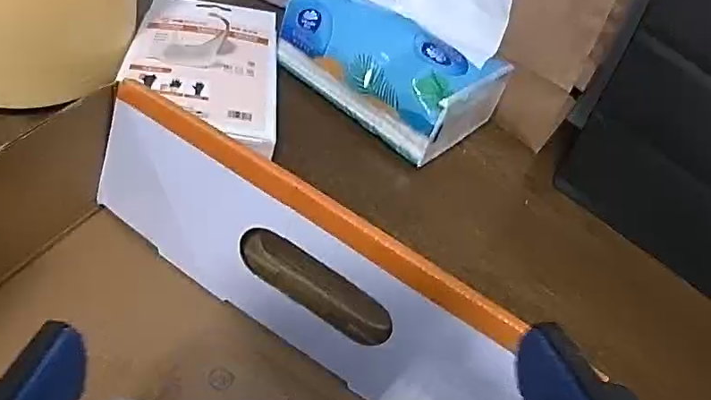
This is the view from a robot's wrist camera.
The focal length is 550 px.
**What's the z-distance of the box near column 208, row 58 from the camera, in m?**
0.335

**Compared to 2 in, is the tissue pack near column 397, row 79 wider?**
yes

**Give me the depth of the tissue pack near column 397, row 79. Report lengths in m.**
0.321

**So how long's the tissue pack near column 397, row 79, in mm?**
152

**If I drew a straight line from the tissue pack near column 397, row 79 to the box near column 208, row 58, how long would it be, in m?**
0.117

